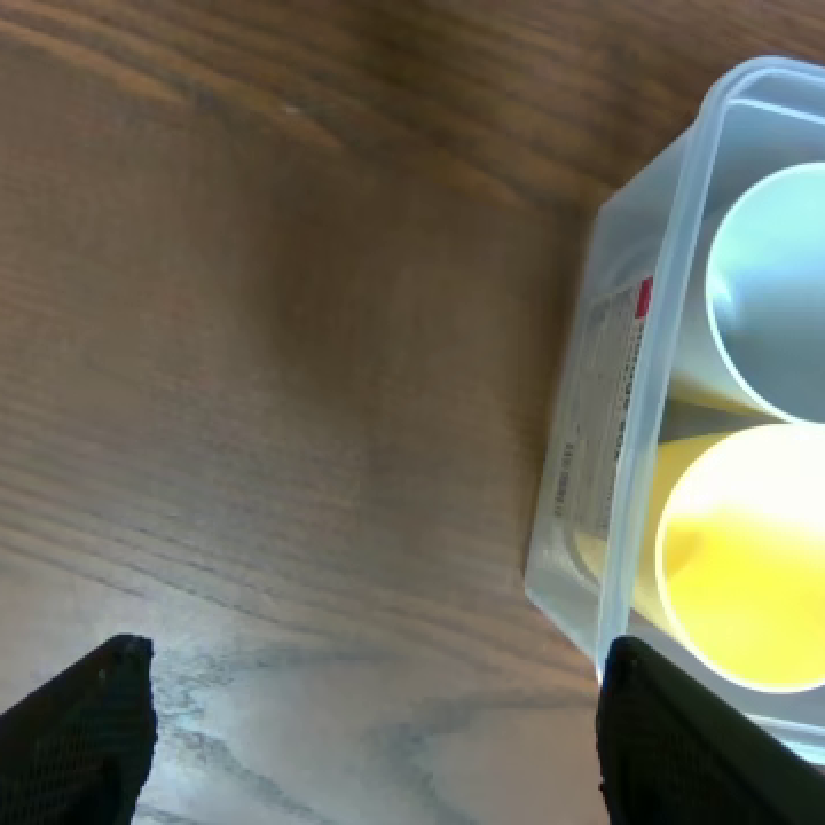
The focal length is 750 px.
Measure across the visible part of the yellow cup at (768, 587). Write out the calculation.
True size ≈ 7.4 cm
Edge pixels: (750, 686), (798, 427)
Apparent size = √((798 − 750)² + (686 − 427)²) = 263 px
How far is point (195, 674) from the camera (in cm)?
27.6
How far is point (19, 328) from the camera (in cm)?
26.9
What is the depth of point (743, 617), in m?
0.242
